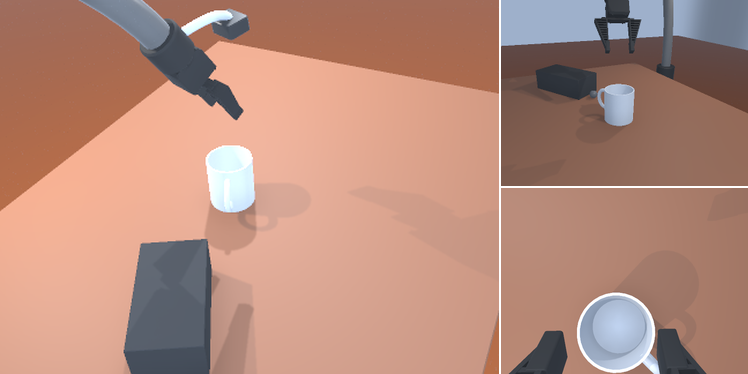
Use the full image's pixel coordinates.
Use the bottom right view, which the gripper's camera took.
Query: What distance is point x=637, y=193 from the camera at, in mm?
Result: about 343 mm
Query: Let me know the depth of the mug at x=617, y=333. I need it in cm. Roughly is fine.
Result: about 31 cm
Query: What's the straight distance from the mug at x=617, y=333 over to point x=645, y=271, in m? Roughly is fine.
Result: about 0.10 m
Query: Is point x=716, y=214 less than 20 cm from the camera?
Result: no
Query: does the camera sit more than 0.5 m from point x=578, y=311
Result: no
